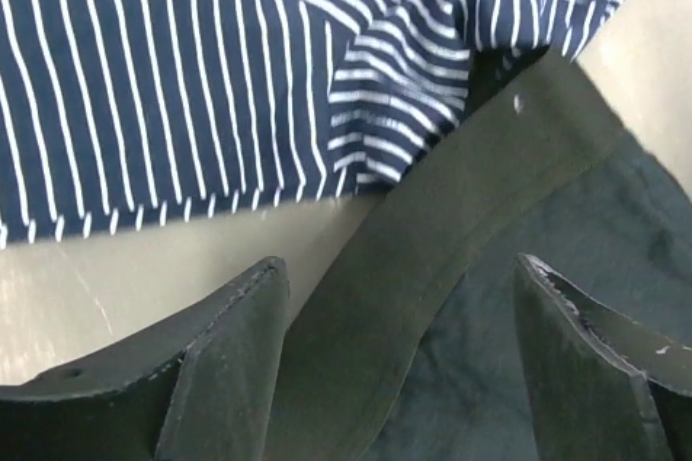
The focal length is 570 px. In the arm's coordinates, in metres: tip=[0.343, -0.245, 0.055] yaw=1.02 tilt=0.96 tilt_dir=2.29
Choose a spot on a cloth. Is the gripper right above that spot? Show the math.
Cloth: pixel (172, 32)
Spot straight below the gripper: (364, 262)
Gap right in the image ≈ -0.056 m
Gap up in the image ≈ 0.066 m
Image right, in the arm's axes = (cos(yaw), sin(yaw)) = (cos(1.02), sin(1.02)) = (0.523, 0.852)
Image up, in the arm's axes = (-sin(yaw), cos(yaw)) = (-0.852, 0.523)
Move = gap right × image right + gap up × image up = -0.056 × (0.523, 0.852) + 0.066 × (-0.852, 0.523) = (-0.086, -0.013) m
New position = tip + move = (0.343, -0.245) + (-0.086, -0.013) = (0.257, -0.258) m
Length of the move = √((-0.086)² + (-0.013)²) = 0.087 m
Lined up (within 0.02 m)? 0.087 ≥ 0.02, so no
